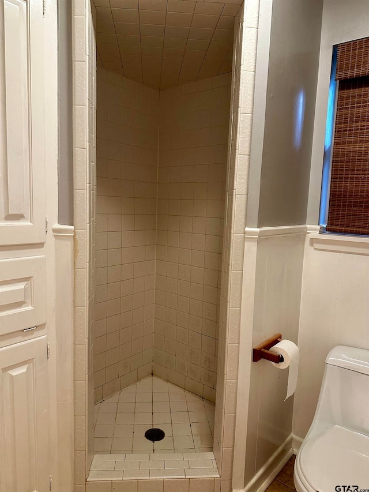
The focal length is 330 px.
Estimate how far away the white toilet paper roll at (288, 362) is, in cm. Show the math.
Endpoints: (285, 339), (285, 399)
Actual size ≈ 27.8 cm
Size in pixels = 399 - 339 = 60 px
Depth = focal length × actual size / size in pixels = 330 × 27.8 / 60 = 152.9 cm
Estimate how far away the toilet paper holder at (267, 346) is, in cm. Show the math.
Endpoints: (252, 358), (283, 358)
Actual size ≈ 14.1 cm
Size in pixels = 283 - 252 = 31 px
Depth = focal length × actual size / size in pixels = 330 × 14.1 / 31 = 150.1 cm
